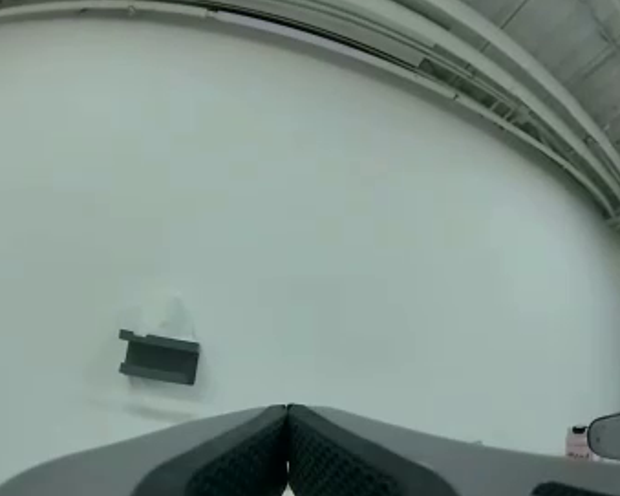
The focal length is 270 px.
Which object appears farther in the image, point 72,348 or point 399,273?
point 399,273

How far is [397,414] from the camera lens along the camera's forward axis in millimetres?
685

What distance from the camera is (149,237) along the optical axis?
648mm

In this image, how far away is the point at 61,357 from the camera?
46.0 cm

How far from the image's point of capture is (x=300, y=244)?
2.594 ft

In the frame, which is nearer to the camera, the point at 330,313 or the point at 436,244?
the point at 330,313

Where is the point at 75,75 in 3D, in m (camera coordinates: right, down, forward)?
(-0.879, -0.697, 0.769)

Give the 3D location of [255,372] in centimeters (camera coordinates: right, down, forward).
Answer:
(-13.0, 29.9, 61.0)

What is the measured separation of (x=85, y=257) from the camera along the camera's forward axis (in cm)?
56.7

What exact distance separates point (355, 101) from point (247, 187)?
28.60 inches

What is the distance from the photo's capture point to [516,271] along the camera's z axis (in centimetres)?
113.3

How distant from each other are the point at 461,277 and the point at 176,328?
3.182 feet

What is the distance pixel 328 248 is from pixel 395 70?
110.5 cm

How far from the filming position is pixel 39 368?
429mm

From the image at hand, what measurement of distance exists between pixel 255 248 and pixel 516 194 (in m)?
1.54

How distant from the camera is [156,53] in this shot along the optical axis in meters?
0.93

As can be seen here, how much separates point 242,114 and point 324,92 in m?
0.42

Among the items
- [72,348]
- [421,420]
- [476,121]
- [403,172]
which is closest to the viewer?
[72,348]

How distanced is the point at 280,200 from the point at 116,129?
58.8 centimetres

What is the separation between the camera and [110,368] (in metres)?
0.50

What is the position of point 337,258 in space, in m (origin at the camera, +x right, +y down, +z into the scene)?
(0.081, 0.032, 0.814)

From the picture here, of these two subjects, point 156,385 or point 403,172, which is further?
point 403,172

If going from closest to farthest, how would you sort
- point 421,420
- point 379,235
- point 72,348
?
point 72,348 → point 421,420 → point 379,235
